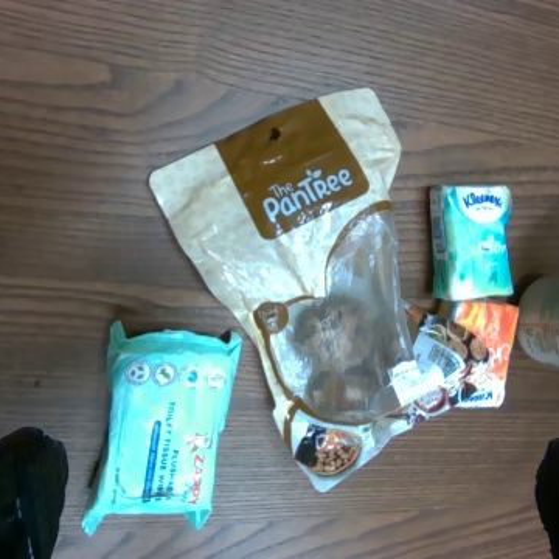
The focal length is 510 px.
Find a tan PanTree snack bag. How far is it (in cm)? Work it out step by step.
Position in the image: (272, 199)
Endpoints: (254, 125), (401, 407)
Span in pixels = √((401 − 254)² + (407 − 125)²) = 318 px
Physical span ≈ 19.0 cm
Distance = focal length × physical span ÷ span in pixels = 510 × 19.0 ÷ 318 = 30.5 cm
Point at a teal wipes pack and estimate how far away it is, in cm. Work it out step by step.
Position in the image: (173, 367)
Endpoints: (150, 512), (177, 331)
Span in pixels = √((177 − 150)² + (512 − 331)²) = 183 px
Physical span ≈ 10.8 cm
Distance = focal length × physical span ÷ span in pixels = 510 × 10.8 ÷ 183 = 30.1 cm
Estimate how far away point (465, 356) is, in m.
0.321
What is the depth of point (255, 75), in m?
0.303
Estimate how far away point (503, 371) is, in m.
0.349
